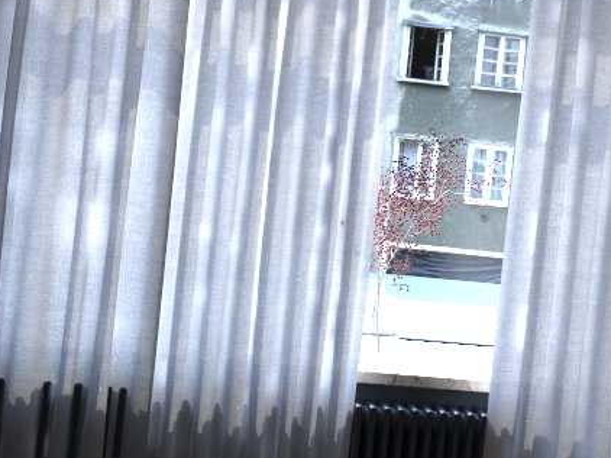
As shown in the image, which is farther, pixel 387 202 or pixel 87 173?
pixel 387 202

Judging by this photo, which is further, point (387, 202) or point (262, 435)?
point (387, 202)

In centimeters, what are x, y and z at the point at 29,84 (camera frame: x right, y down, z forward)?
(-84, -44, 394)

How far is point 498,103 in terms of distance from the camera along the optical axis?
14.6 ft

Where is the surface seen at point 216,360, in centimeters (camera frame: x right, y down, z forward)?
(-27, 40, 401)

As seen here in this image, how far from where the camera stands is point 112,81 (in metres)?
3.98

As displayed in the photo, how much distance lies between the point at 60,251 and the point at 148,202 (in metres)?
0.31

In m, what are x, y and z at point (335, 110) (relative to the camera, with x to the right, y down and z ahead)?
(0.09, -0.37, 3.99)

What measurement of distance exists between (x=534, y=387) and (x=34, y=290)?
62.7 inches

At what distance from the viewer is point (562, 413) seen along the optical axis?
4.12m

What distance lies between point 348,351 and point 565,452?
2.56 ft

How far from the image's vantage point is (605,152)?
411cm

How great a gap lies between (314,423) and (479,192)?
0.92 m

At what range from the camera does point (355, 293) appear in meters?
4.03

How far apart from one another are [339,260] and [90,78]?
3.12ft

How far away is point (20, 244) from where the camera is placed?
3.96m

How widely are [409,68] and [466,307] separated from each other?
0.86m

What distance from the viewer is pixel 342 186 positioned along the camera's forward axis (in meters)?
4.04

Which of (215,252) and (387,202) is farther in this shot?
(387,202)

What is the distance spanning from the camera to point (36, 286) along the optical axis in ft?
12.9

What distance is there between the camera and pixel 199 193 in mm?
3936
